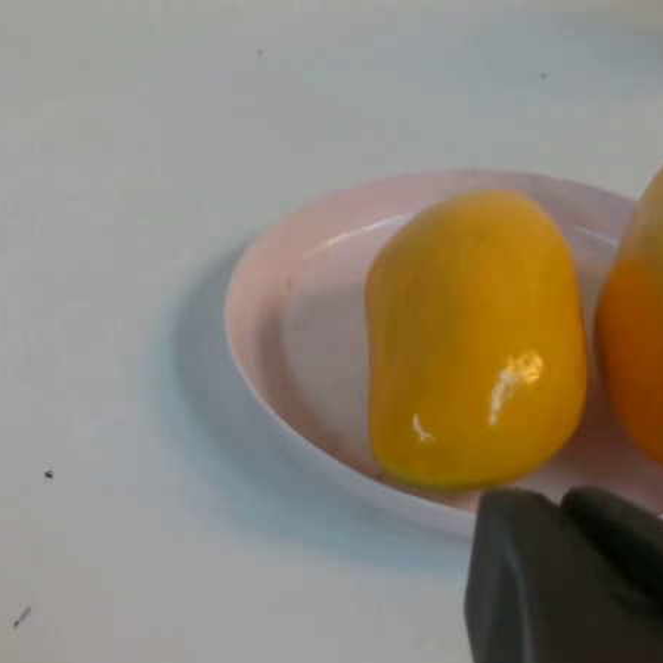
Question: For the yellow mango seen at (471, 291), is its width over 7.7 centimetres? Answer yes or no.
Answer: No.

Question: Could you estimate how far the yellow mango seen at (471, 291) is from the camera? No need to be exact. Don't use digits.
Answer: Twenty-six centimetres.

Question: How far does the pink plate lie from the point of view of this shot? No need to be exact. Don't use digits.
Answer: Thirty-four centimetres.

